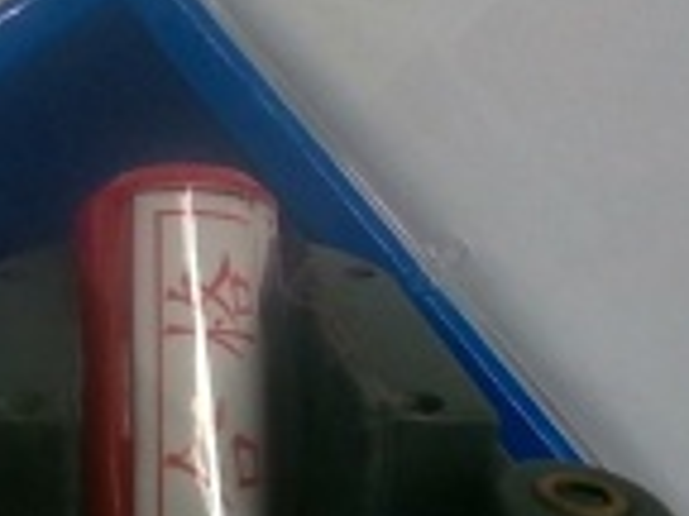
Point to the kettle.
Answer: I can't tell, because I don't see any kettle.
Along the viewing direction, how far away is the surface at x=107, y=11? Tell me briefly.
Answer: I'd say 14.3 cm.
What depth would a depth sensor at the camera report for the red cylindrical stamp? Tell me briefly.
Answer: Roughly 8.7 cm from the viewpoint.
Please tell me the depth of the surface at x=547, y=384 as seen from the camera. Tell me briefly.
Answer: The depth is 16.8 cm.
